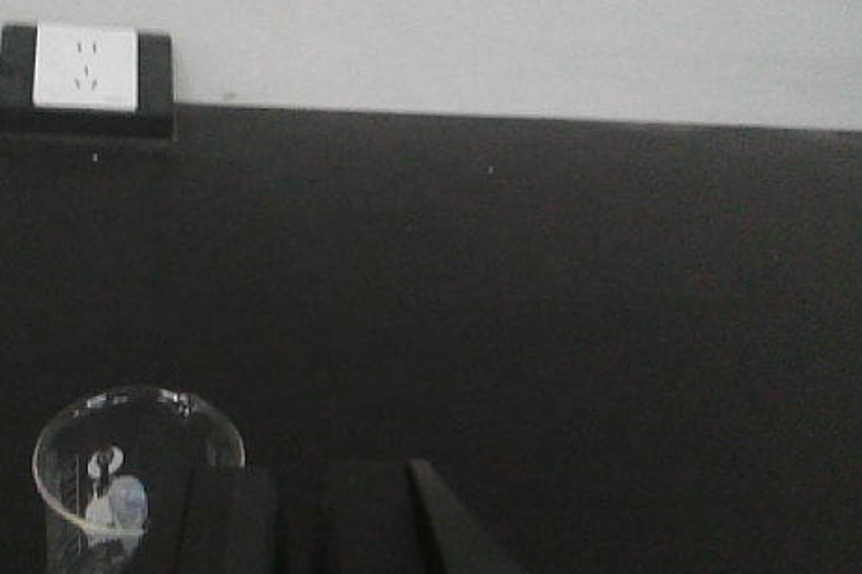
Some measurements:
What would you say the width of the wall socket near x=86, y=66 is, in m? About 0.085 m.
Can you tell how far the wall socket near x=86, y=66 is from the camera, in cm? About 78.8 cm.
